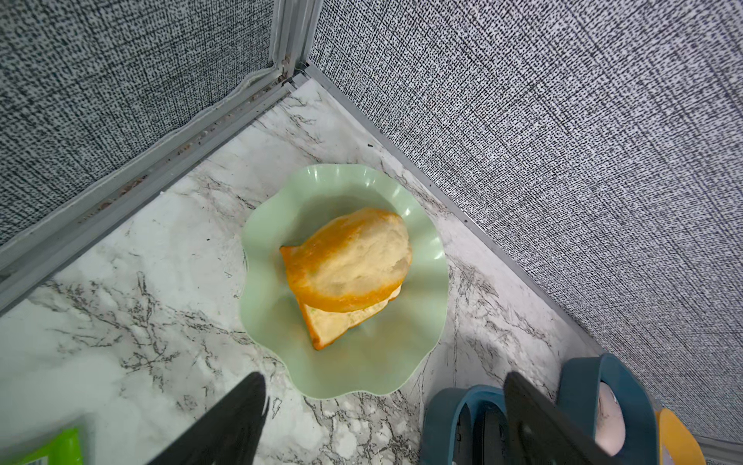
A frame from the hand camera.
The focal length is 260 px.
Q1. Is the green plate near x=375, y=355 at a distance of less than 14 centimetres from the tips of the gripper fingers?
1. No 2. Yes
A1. 1

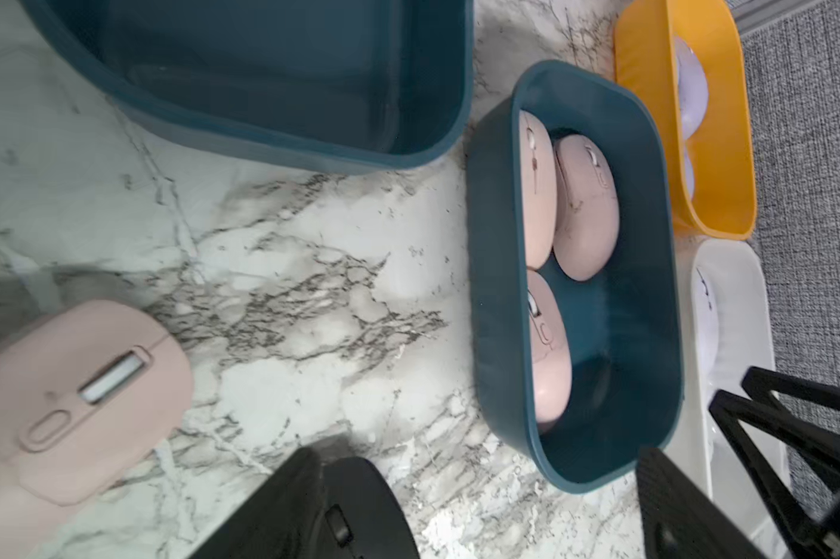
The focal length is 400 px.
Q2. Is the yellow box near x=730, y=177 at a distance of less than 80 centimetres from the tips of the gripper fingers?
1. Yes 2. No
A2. 1

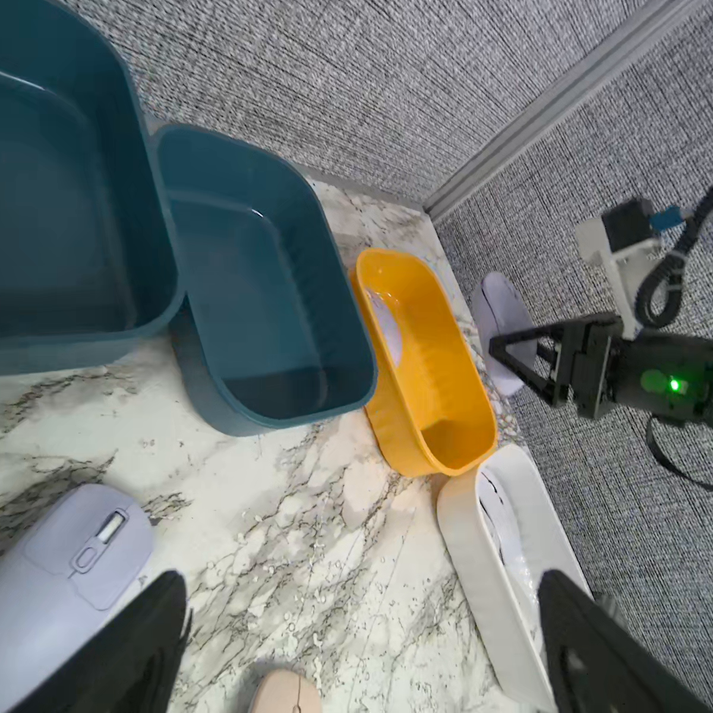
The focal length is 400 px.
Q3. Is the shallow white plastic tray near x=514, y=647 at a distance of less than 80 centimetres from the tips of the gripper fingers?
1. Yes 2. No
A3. 1

